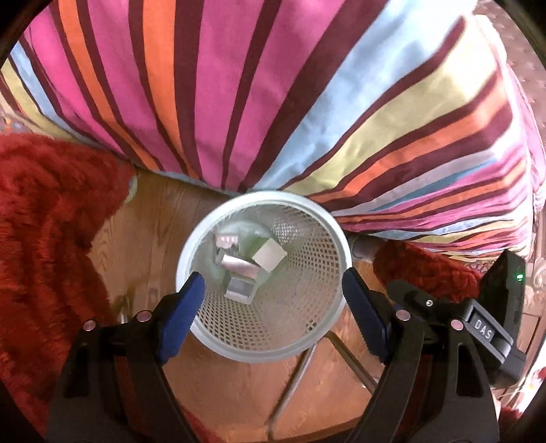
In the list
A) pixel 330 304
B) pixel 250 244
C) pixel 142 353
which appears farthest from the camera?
pixel 250 244

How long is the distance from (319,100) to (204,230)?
0.185 metres

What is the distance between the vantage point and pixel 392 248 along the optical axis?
0.401 metres

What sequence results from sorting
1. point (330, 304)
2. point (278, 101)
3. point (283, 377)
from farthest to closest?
1. point (283, 377)
2. point (330, 304)
3. point (278, 101)

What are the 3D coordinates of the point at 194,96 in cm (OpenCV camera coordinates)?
(-4.7, -7.5, 10.3)

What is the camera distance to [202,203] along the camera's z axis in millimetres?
446

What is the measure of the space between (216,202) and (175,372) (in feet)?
1.572

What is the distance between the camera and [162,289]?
16.63 inches

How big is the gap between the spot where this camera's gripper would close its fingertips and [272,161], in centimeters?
9.3

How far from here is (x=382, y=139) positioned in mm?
118

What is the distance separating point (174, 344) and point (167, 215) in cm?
40.9

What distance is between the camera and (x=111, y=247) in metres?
0.375

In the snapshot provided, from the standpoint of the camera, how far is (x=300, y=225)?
0.346 meters

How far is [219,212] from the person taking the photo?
0.237 metres

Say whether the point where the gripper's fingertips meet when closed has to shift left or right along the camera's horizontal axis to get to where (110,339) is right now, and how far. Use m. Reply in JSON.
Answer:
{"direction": "left", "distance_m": 0.064}

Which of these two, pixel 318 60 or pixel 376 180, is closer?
pixel 318 60

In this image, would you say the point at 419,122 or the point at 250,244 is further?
the point at 250,244

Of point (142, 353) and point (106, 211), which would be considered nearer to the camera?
point (142, 353)

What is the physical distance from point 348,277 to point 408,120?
0.097m

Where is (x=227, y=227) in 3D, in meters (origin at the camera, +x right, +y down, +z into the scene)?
(-0.090, 0.010, 0.412)

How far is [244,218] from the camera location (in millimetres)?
423

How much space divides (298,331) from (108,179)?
0.364 meters

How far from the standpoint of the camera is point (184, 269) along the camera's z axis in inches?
8.85

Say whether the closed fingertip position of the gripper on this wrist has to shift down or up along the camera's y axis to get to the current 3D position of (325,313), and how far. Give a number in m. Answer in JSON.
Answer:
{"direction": "down", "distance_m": 0.113}

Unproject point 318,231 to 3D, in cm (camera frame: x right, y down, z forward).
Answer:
(7.1, 1.4, 32.0)

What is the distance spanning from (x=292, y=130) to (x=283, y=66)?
0.161 feet

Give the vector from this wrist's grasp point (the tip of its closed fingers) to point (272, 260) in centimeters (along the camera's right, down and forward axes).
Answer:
(-0.1, 4.0, 27.8)
